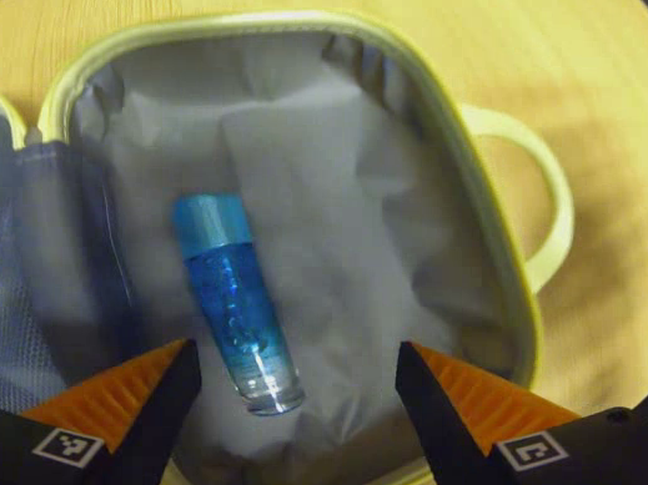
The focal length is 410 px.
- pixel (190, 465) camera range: 19.5 cm
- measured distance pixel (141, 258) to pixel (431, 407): 18.1 cm
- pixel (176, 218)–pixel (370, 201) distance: 12.7 cm
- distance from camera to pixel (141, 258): 21.9 cm
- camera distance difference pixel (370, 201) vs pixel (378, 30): 5.1 cm
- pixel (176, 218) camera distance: 22.4 cm
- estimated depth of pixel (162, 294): 22.0 cm
